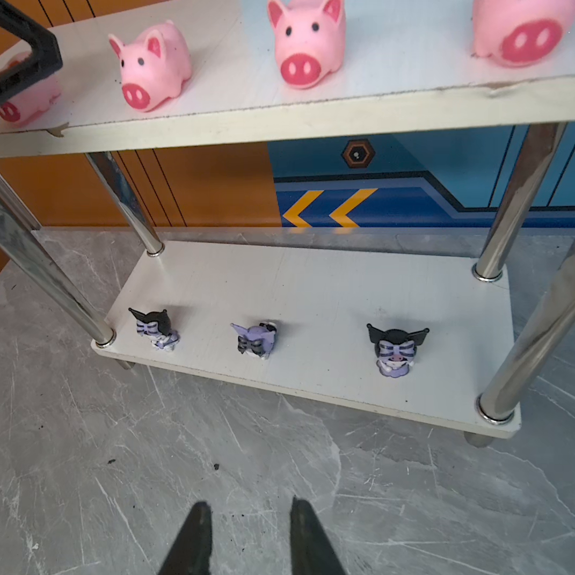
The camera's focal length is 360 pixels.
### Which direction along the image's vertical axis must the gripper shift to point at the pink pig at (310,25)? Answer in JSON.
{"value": "up"}

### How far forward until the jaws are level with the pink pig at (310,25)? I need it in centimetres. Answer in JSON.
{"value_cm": 12.1}

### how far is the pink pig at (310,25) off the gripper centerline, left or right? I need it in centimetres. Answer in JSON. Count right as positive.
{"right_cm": 2.7}

